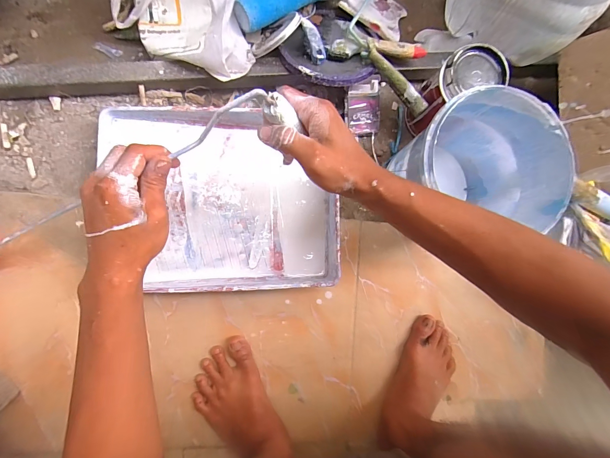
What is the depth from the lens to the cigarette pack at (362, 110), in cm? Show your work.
Edge pixels: (362, 81), (362, 136)
Physical span across the view ~ 9.9 cm
Span in the image = 136 - 81 = 55 px
Focal length ~ 310 px
Depth = focal length * physical span / span in the image = 310 * 9.9 / 55 = 55.8 cm
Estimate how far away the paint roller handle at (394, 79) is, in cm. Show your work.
Edge pixels: (367, 43), (424, 110)
Physical span across the view ~ 14.3 cm
Span in the image = sqrt((424 - 367)**2 + (110 - 43)**2) = 88 px
Depth = focal length * physical span / span in the image = 310 * 14.3 / 88 = 50.4 cm
